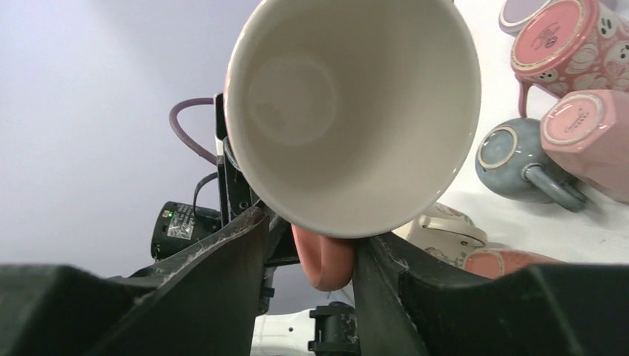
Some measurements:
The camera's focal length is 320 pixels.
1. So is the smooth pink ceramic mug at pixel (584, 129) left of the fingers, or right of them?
Right.
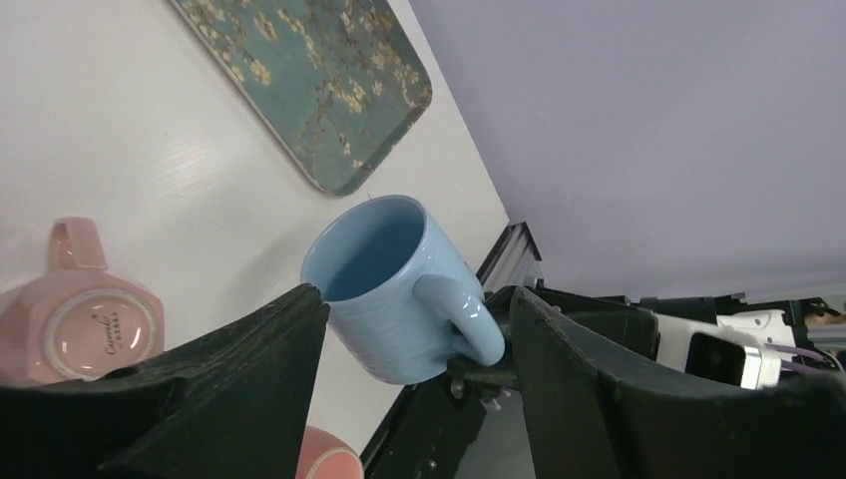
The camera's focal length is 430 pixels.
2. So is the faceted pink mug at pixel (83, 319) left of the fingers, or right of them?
Left.
